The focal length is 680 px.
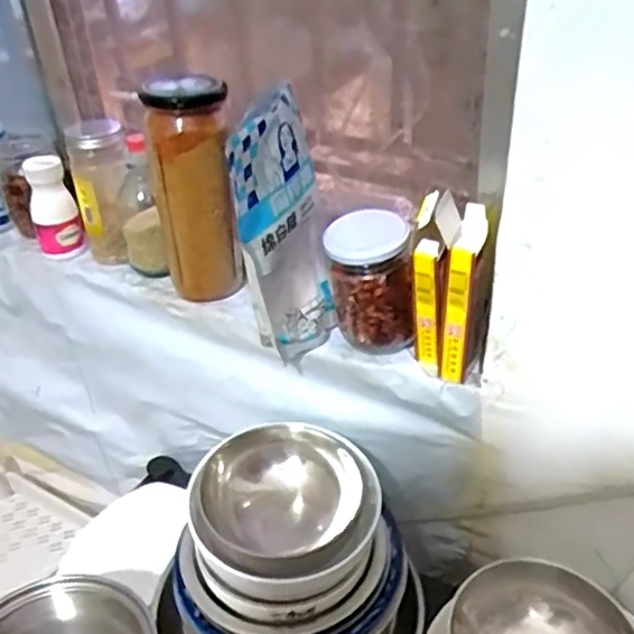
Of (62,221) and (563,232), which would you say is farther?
(62,221)

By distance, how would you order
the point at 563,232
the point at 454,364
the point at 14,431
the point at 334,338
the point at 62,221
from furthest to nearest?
the point at 14,431
the point at 62,221
the point at 334,338
the point at 454,364
the point at 563,232

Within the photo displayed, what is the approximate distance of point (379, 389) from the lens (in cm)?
61.3

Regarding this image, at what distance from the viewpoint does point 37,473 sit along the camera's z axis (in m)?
1.055

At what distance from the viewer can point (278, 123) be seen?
0.508 meters

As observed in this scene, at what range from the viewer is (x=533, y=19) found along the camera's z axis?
1.271 ft

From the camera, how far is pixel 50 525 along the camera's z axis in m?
1.009

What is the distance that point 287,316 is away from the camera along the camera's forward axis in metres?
0.561

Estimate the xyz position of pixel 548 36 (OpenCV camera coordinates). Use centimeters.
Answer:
(13.4, -16.2, 39.1)

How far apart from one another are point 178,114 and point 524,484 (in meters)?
0.436

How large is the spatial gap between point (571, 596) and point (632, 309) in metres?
0.225

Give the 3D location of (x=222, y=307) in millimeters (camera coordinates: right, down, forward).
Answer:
(-94, -9, 673)

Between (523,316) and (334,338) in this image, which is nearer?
(523,316)

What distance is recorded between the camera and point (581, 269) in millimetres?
476

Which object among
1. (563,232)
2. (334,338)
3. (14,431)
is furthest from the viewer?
(14,431)

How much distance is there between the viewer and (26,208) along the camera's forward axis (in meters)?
0.751

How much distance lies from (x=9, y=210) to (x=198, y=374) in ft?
1.023

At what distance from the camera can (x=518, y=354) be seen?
51.7 cm

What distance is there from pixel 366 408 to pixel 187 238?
24.0 centimetres

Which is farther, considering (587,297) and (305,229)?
(305,229)

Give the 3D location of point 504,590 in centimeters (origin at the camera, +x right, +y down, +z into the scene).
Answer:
(14.7, 21.5, 53.0)

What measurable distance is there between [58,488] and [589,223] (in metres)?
0.883

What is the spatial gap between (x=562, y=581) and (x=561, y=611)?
0.077ft
